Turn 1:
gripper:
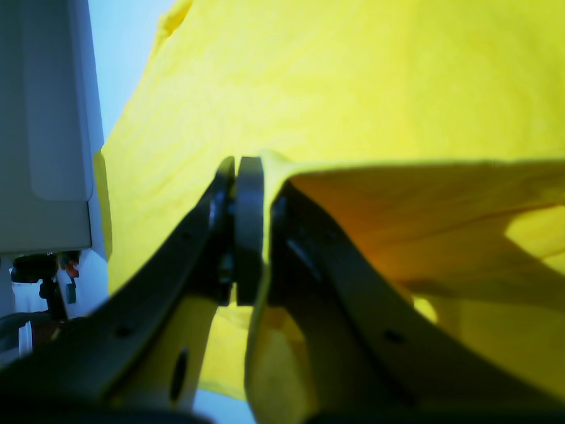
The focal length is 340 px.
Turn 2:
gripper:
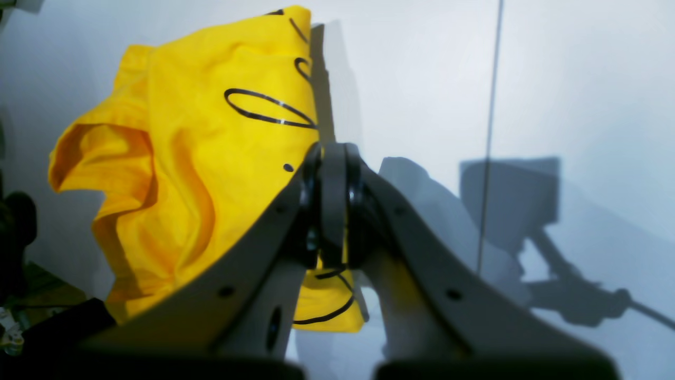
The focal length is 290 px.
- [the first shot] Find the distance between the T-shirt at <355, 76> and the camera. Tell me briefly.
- Estimated at 22.1 cm.
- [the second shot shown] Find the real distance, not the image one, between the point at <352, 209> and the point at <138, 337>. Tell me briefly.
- My estimate is 6.0 cm.
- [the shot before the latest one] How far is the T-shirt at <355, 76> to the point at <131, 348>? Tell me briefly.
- Straight line: 21.2 cm.
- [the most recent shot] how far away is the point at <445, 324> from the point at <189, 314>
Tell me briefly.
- About 4.6 cm, straight-line.
